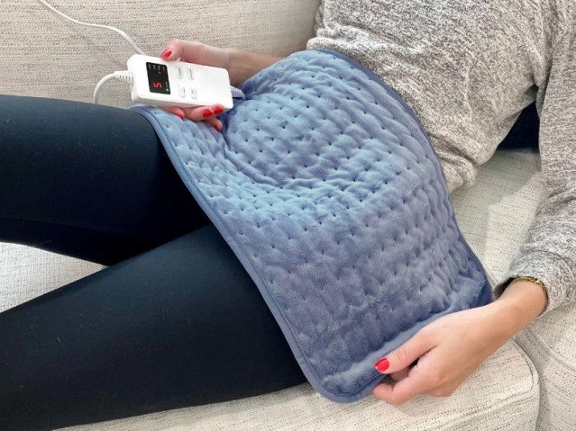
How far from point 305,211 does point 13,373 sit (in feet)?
1.15

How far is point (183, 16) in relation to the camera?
1.01 m

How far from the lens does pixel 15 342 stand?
622 mm

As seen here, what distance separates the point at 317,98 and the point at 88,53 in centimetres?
39

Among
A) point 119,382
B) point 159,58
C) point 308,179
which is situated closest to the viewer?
point 119,382

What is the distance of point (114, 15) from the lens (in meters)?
0.97

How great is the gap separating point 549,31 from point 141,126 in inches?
23.3

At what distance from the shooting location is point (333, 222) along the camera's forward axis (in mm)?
725

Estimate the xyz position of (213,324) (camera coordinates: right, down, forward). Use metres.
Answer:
(-0.08, 0.12, 0.67)

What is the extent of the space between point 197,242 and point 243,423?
0.21 m

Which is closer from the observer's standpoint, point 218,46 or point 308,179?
point 308,179

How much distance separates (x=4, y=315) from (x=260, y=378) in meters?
0.28

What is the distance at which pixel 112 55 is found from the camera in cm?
99

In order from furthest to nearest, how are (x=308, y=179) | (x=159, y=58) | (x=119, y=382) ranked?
(x=159, y=58) → (x=308, y=179) → (x=119, y=382)

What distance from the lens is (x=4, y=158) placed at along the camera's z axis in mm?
661

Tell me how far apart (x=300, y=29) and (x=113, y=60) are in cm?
34

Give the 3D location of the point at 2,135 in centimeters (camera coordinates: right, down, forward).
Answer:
(-30, -9, 67)

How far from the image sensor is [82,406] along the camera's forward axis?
2.08ft

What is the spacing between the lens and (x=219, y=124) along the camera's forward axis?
88cm

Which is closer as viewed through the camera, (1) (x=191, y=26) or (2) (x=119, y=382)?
(2) (x=119, y=382)

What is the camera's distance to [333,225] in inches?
28.5

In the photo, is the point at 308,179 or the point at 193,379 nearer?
the point at 193,379

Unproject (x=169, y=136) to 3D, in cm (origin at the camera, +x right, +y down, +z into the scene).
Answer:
(-15, -10, 77)
